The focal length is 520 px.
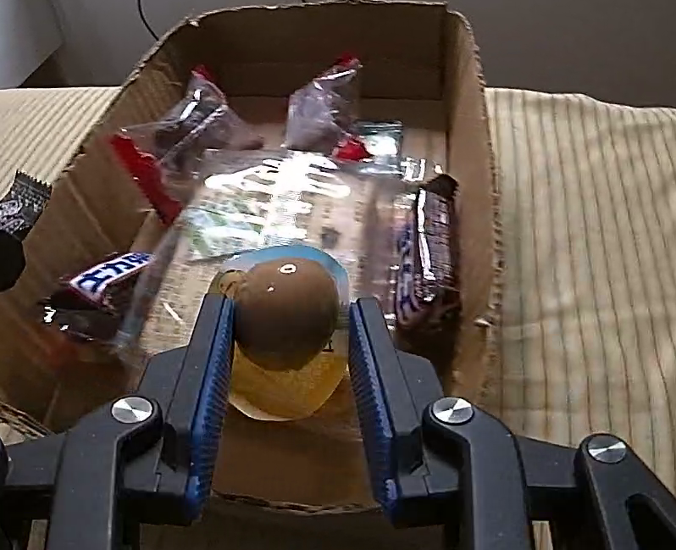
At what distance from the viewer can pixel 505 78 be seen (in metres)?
0.615

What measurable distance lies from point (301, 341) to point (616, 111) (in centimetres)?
27.3

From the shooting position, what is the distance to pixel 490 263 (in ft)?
0.525

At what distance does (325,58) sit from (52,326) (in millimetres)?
220

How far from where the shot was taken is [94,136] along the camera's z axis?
223mm

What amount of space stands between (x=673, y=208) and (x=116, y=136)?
29.5cm

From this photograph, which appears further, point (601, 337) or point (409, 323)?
point (601, 337)

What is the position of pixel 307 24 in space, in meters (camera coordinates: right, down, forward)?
(-0.017, -0.147, 0.283)

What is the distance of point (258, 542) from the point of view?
0.168 m

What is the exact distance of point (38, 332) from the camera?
0.190 meters

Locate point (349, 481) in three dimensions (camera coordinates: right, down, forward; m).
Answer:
(0.005, 0.075, 0.177)

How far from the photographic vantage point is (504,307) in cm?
22.2

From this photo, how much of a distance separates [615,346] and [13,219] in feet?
0.763

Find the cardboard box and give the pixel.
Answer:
(473, 119)

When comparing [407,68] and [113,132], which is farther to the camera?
[407,68]

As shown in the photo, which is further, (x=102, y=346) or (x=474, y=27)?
(x=474, y=27)

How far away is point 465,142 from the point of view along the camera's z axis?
230 mm

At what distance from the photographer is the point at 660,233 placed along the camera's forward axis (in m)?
0.237

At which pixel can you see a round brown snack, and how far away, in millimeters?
(286,314), 120 millimeters
